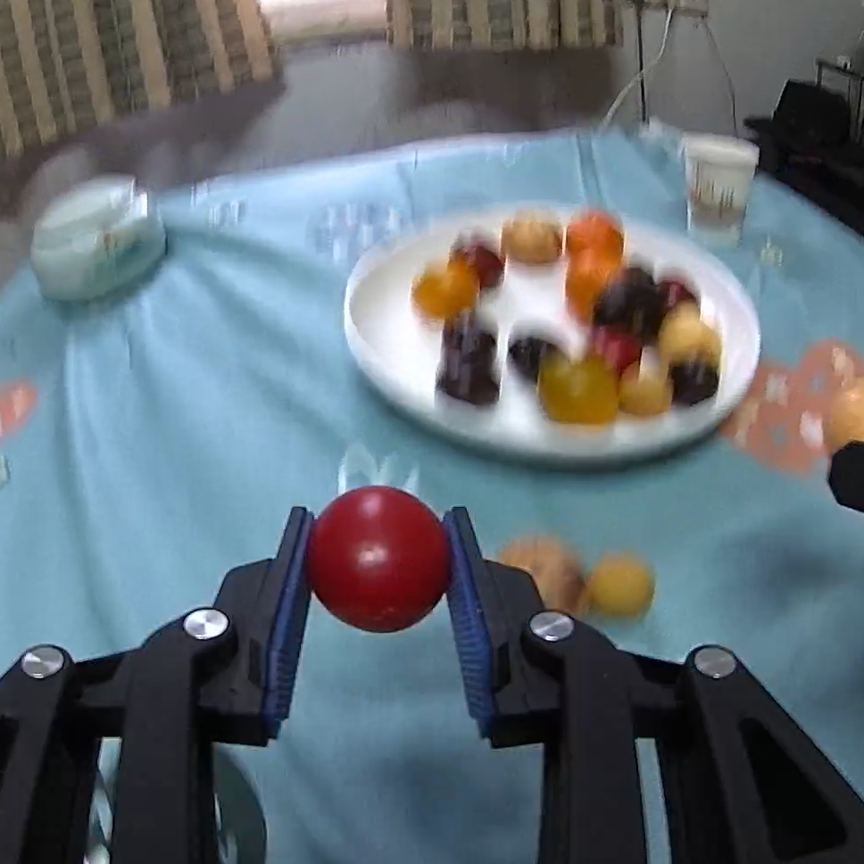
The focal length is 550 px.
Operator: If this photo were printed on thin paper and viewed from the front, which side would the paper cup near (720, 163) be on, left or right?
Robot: Right.
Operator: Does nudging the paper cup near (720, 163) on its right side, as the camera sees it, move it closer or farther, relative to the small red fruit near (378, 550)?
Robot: Closer.
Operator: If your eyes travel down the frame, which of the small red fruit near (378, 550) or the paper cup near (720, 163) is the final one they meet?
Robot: The small red fruit.
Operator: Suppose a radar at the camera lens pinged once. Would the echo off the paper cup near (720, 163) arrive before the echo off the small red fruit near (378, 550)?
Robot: No.
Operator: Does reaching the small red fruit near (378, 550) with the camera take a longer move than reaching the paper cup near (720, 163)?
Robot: No.
